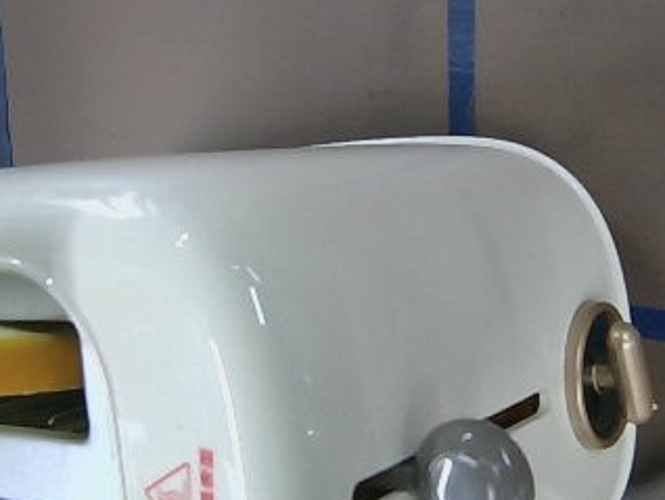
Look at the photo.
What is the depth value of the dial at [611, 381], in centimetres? 24.8 centimetres.
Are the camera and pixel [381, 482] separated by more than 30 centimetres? No.
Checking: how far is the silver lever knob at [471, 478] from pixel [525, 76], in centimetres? 16.4 centimetres.
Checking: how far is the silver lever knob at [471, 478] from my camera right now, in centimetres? 17.4 centimetres.
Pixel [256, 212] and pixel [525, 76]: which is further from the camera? Pixel [525, 76].
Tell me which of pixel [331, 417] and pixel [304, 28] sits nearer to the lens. Pixel [331, 417].
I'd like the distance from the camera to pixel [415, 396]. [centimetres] 18.8 centimetres.
